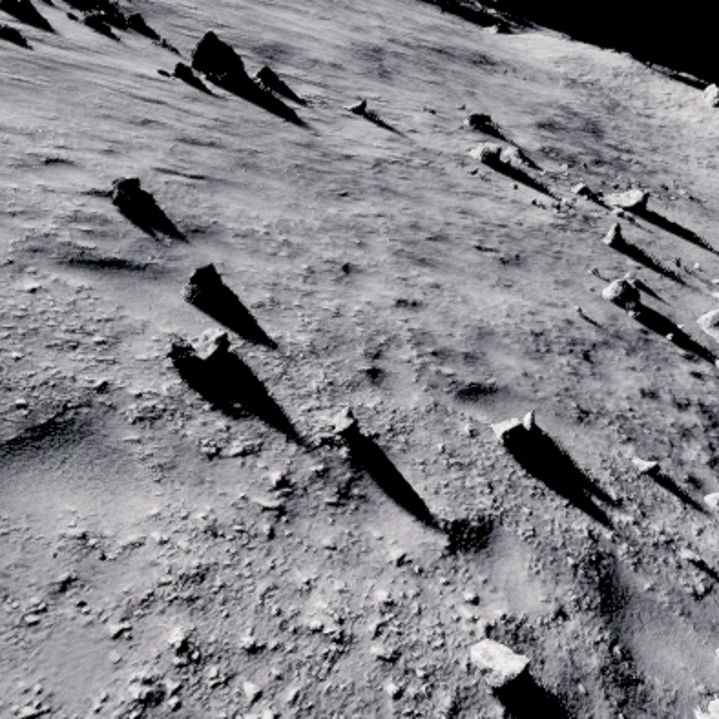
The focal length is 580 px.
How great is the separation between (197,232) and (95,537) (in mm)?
4842

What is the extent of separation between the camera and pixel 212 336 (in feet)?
16.2

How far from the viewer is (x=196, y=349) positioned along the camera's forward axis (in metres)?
4.91

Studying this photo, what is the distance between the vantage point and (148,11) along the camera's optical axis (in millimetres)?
25338

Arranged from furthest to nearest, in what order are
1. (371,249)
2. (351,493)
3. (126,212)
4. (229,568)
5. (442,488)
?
(371,249) > (126,212) > (442,488) > (351,493) > (229,568)

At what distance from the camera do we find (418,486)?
478 centimetres

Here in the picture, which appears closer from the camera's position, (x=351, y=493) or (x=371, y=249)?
(x=351, y=493)

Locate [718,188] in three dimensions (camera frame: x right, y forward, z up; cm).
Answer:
(2482, 3849, 1191)

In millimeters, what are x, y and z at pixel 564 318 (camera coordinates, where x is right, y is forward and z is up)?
(3792, 10646, 809)

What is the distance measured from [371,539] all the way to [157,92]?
44.2 feet

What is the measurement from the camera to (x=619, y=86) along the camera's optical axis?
241ft

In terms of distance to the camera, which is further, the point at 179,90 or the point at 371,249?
the point at 179,90

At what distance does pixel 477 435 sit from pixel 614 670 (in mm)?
2299

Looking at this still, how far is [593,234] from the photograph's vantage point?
59.2ft

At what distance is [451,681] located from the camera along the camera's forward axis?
3428mm

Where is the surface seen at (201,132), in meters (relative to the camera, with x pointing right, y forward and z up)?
(-3.32, 11.87, 4.83)

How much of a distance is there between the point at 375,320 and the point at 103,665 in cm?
499

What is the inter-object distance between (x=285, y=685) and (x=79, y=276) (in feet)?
13.0

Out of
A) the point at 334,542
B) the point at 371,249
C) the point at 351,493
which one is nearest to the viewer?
the point at 334,542

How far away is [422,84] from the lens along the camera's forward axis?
34.8m

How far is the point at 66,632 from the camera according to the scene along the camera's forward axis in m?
2.82

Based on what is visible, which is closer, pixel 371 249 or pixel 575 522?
pixel 575 522

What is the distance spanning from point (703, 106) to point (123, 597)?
87.4m
